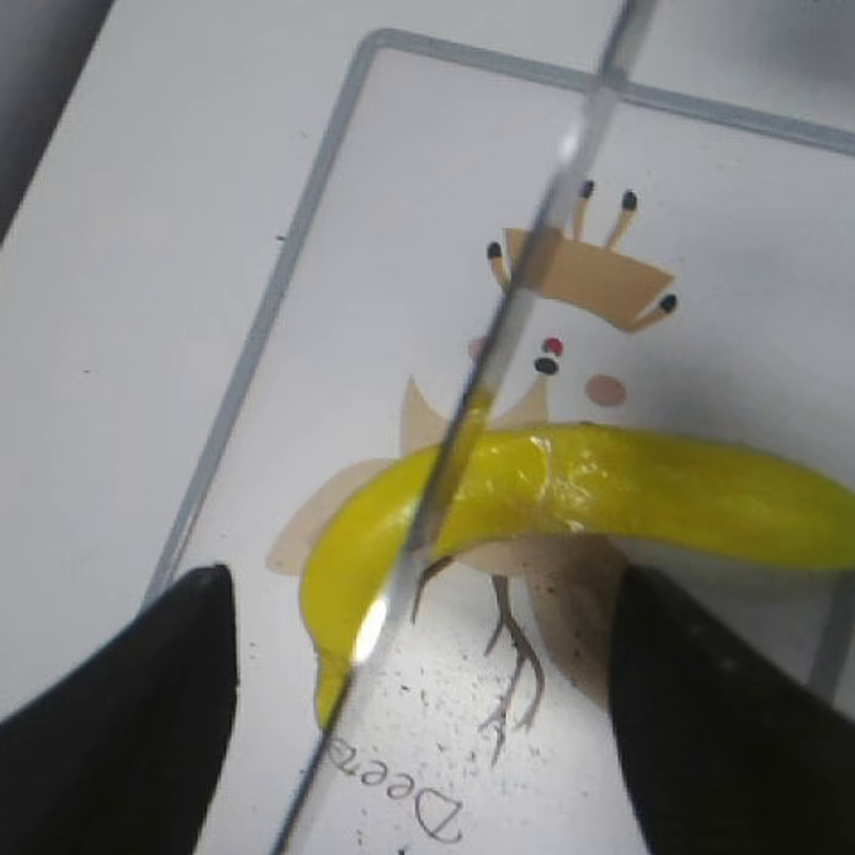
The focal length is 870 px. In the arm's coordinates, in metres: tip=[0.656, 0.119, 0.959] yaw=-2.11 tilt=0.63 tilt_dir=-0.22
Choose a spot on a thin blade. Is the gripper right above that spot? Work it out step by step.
Thin blade: pixel (508, 357)
Where the gripper would land: (533, 621)
Gap right in the picture: about -0.006 m
Gap up in the picture: about 0.091 m
Picture right, in the arm's axes = (cos(yaw), sin(yaw)) = (cos(-2.11), sin(-2.11)) = (-0.513, -0.858)
Picture up, in the arm's axes = (-sin(yaw), cos(yaw)) = (0.858, -0.513)
Move = gap right * picture right + gap up * picture up = -0.006 * (-0.513, -0.858) + 0.091 * (0.858, -0.513) = (0.081, -0.042) m
Target = tip + move = (0.656, 0.119) + (0.081, -0.042) = (0.737, 0.077) m
Length of the move = sqrt(0.081^2 + (-0.042)^2) = 0.091 m
Lined up (within 0.02 m)? 0.091 >= 0.02, so no
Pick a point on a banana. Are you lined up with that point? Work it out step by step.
Banana: pixel (651, 490)
Where the gripper would land: (533, 621)
Gap right in the picture: about 0.037 m
Gap up in the picture: about 0.039 m
Picture right, in the arm's axes = (cos(yaw), sin(yaw)) = (cos(-2.11), sin(-2.11)) = (-0.513, -0.858)
Picture up, in the arm's axes = (-sin(yaw), cos(yaw)) = (0.858, -0.513)
Move = gap right * picture right + gap up * picture up = 0.037 * (-0.513, -0.858) + 0.039 * (0.858, -0.513) = (0.014, -0.052) m
Target = tip + move = (0.656, 0.119) + (0.014, -0.052) = (0.670, 0.067) m
Length of the move = sqrt(0.014^2 + (-0.052)^2) = 0.054 m
Lined up (within 0.02 m)? 0.054 >= 0.02, so no
